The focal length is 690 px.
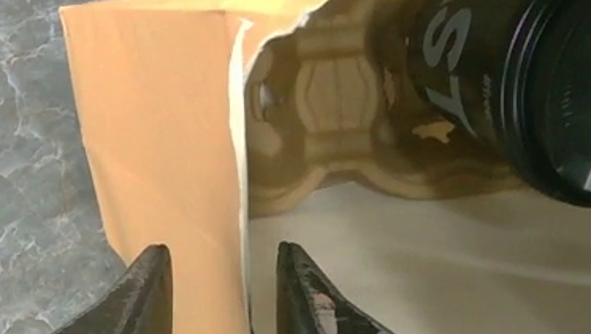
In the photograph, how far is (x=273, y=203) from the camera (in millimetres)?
338

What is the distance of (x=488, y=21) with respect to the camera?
0.773ft

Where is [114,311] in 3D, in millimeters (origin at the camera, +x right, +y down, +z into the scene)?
(-28, 22, 102)

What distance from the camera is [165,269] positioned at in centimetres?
12.9

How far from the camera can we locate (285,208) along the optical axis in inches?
13.41

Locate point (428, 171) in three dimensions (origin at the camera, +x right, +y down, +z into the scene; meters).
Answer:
(0.065, 0.002, 0.348)

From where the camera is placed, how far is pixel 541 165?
226mm

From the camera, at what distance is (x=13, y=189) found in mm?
347

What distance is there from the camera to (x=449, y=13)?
0.884ft

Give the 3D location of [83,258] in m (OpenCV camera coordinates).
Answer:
(-0.110, 0.048, 0.346)

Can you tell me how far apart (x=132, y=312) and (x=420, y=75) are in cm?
20.9

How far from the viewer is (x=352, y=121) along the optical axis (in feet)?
1.130

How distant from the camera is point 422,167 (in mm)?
348
